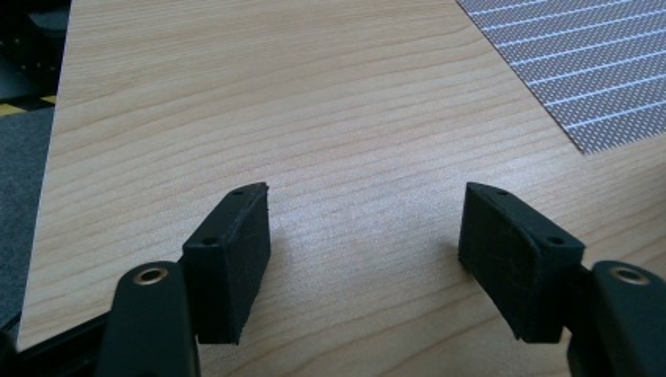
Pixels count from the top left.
Depth of the surface at x=369, y=63 from the viewer?

roughly 151 millimetres

How far into the scene is the surface at x=162, y=32, counting from the camera?

roughly 163 millimetres

So how far away from us is the surface at x=454, y=143 in this picture?

roughly 129 millimetres

Depth-wise, which is further back, the surface at x=387, y=38 or the surface at x=95, y=146?

the surface at x=387, y=38

Is the surface at x=497, y=354 further back in the scene than the surface at x=234, y=109?

no

Let me check the distance from the surface at x=387, y=38 to the surface at x=234, y=109.

roughly 79 millimetres

